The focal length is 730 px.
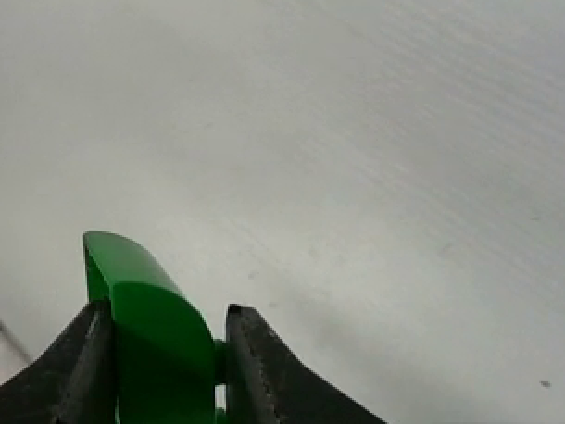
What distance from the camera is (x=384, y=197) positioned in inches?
12.54

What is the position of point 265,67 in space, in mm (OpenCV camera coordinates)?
(-8, -67, 343)

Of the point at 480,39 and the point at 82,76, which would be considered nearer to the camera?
the point at 480,39

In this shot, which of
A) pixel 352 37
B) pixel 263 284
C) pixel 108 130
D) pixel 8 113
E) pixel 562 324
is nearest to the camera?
pixel 562 324

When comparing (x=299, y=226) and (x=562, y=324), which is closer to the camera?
(x=562, y=324)

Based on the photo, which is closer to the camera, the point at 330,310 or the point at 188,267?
the point at 330,310

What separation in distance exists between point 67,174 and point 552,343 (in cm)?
26.4

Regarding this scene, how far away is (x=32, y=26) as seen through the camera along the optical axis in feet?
1.374

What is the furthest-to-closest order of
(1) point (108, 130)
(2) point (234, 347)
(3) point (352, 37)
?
1. (1) point (108, 130)
2. (3) point (352, 37)
3. (2) point (234, 347)

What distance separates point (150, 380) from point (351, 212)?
0.663 feet

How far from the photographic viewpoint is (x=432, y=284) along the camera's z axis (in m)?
0.311

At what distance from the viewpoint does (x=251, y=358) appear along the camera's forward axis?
0.362 feet

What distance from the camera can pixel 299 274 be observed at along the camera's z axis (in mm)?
341

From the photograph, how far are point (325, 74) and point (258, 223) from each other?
0.075m

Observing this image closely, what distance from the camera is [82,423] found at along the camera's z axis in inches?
3.51

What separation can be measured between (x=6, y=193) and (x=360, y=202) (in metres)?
0.235

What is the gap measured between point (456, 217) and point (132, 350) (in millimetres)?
198

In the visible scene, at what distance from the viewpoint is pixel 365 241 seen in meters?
0.324

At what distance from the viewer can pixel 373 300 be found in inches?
12.73

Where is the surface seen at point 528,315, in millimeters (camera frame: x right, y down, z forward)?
(92, 39, 293)

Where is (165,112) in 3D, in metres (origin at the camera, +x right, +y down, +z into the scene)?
(-0.060, -0.052, 0.373)

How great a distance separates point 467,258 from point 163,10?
0.192 m

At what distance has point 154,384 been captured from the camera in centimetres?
13.5
